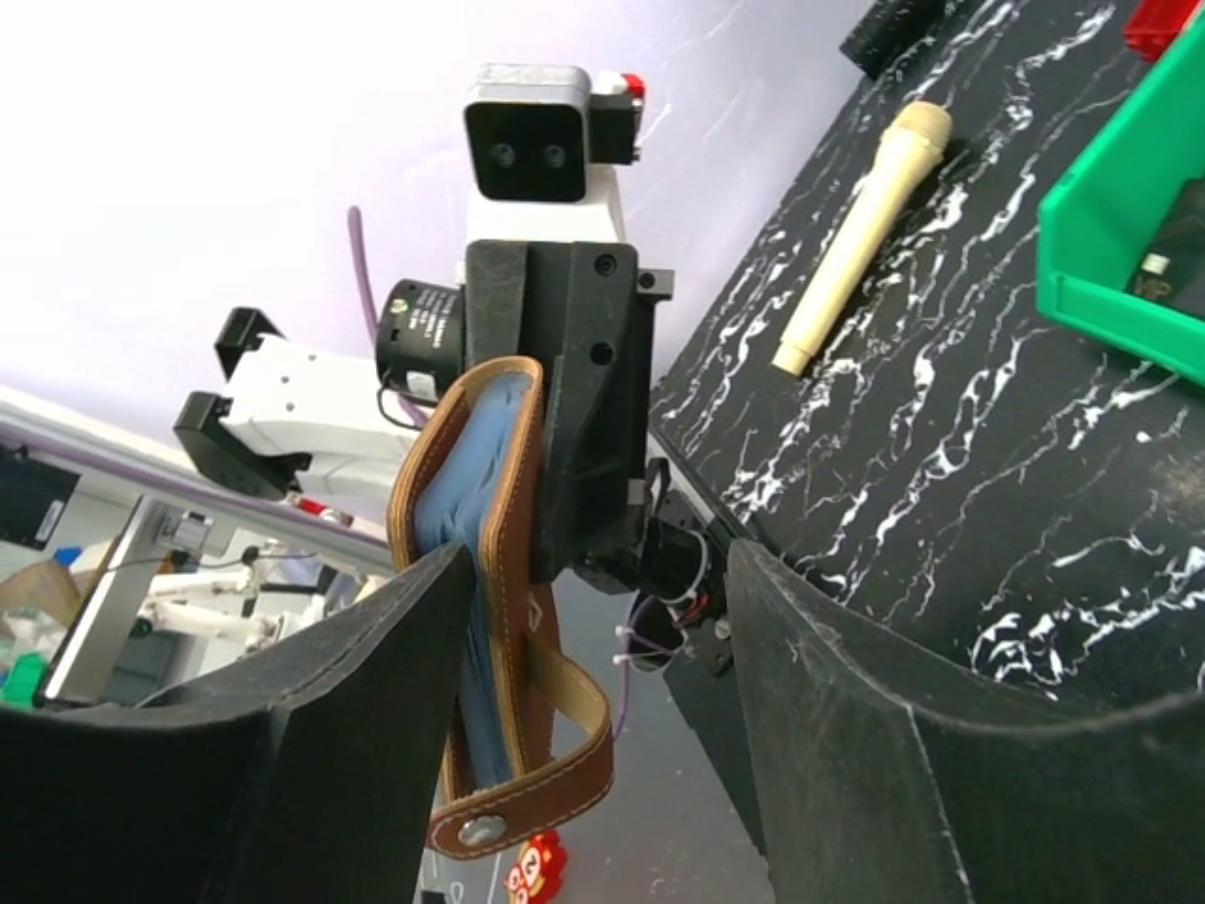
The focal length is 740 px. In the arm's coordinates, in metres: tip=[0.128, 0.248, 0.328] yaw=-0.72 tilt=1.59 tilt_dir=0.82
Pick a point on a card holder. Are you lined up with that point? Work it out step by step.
Card holder: pixel (494, 547)
Spot straight below the gripper: (596, 557)
Error right in the image ~ -0.003 m
Error up in the image ~ -0.004 m
Image right, in the arm's axes = (cos(yaw), sin(yaw)) = (cos(-0.72), sin(-0.72)) = (0.752, -0.659)
Image up, in the arm's axes = (-sin(yaw), cos(yaw)) = (0.659, 0.752)
Move = error right * image right + error up * image up = -0.003 * (0.752, -0.659) + (-0.004) * (0.659, 0.752) = (-0.005, -0.001) m
Target = tip + move = (0.128, 0.248) + (-0.005, -0.001) = (0.123, 0.247) m
Distance to move = sqrt((-0.005)**2 + (-0.001)**2) = 0.005 m
Lined up (within 0.02 m)? 0.005 < 0.02, so yes
